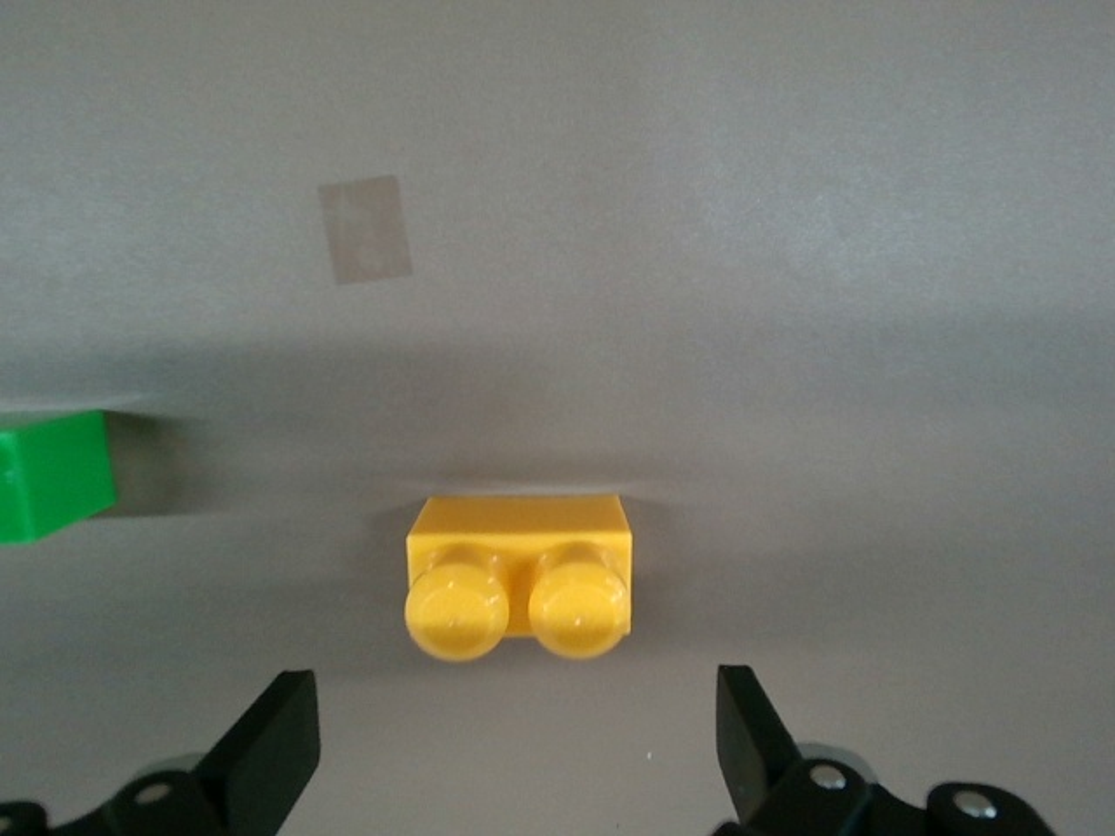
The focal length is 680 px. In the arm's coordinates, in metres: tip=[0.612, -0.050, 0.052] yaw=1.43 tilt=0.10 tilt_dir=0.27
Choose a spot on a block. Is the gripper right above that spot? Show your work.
Block: at (516, 566)
Spot straight below the gripper: (522, 629)
Gap right in the image ~ -0.002 m
Gap up in the image ~ 0.018 m
Image right, in the arm's axes = (cos(yaw), sin(yaw)) = (cos(1.43), sin(1.43)) = (0.140, 0.990)
Image up, in the arm's axes = (-sin(yaw), cos(yaw)) = (-0.990, 0.140)
Move = gap right * image right + gap up * image up = -0.002 * (0.140, 0.990) + 0.018 * (-0.990, 0.140) = (-0.018, 0.001) m
Goal = tip + move = (0.612, -0.050) + (-0.018, 0.001) = (0.594, -0.049) m
Distance to move = sqrt((-0.018)**2 + 0.001**2) = 0.018 m
Lined up (within 0.02 m)? 0.018 < 0.02, so yes
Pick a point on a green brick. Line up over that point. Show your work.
Green brick: at (56, 471)
Spot straight below the gripper: (522, 629)
Gap right in the image ~ -0.129 m
Gap up in the image ~ 0.047 m
Image right, in the arm's axes = (cos(yaw), sin(yaw)) = (cos(1.43), sin(1.43)) = (0.140, 0.990)
Image up, in the arm's axes = (-sin(yaw), cos(yaw)) = (-0.990, 0.140)
Move = gap right * image right + gap up * image up = -0.129 * (0.140, 0.990) + 0.047 * (-0.990, 0.140) = (-0.065, -0.121) m
Goal = tip + move = (0.612, -0.050) + (-0.065, -0.121) = (0.547, -0.171) m
Distance to move = sqrt((-0.065)**2 + (-0.121)**2) = 0.137 m
Lined up before the move (within 0.02 m)? 0.137 >= 0.02, so no
